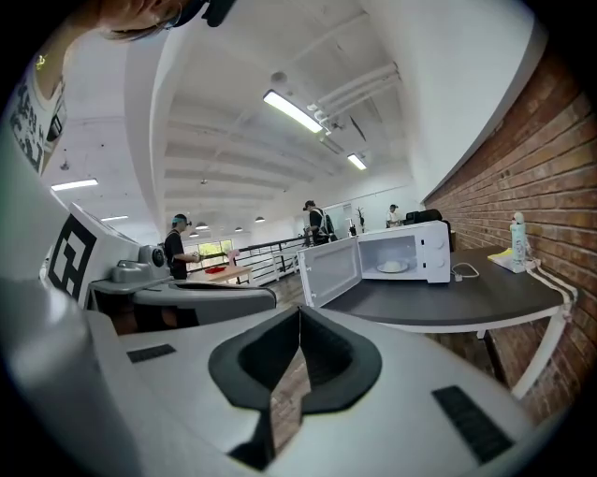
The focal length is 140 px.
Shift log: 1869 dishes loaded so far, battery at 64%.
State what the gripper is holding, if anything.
nothing
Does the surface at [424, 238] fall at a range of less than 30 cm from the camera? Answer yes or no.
No.
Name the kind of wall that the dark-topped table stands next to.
a brick wall
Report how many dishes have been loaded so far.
So far, 1869 dishes have been loaded.
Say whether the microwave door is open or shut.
open
